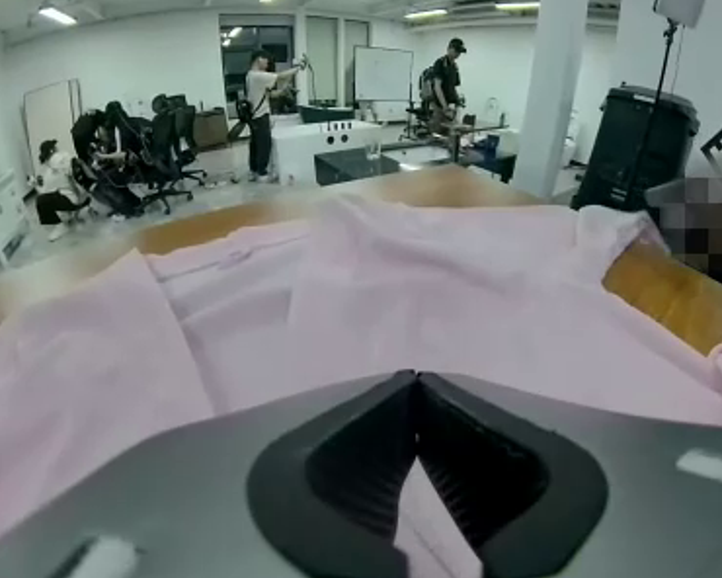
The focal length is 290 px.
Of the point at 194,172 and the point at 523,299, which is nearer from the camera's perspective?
the point at 523,299

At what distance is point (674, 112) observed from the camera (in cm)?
83.7

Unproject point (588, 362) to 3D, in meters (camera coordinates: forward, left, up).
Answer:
(0.172, -0.155, -0.058)

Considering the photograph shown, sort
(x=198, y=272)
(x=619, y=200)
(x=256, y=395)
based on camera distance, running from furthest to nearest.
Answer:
(x=619, y=200) > (x=198, y=272) > (x=256, y=395)

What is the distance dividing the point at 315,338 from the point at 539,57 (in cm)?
206.7

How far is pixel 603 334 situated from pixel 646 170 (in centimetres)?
179.4

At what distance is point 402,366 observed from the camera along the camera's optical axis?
7.67 inches

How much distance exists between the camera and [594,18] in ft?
7.99

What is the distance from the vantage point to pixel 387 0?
399.7 centimetres

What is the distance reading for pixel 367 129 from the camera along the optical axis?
3.57 m

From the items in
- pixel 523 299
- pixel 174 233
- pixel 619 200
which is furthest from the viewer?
pixel 619 200

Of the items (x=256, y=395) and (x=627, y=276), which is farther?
(x=627, y=276)

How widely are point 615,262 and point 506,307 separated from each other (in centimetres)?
17.6

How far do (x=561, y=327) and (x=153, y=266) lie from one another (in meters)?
0.39

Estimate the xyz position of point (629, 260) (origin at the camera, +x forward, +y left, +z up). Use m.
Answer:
(0.261, -0.312, 0.020)

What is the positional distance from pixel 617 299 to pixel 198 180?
4.34m

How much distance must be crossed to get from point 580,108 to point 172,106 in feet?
19.42

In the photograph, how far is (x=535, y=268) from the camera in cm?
26.0

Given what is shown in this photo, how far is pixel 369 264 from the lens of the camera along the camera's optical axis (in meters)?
0.28

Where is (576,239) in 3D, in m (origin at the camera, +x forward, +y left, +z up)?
(0.295, -0.259, 0.052)

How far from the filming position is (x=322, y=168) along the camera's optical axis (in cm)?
131.8

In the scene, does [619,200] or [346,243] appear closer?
[346,243]

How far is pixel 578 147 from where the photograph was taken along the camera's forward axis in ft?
12.55
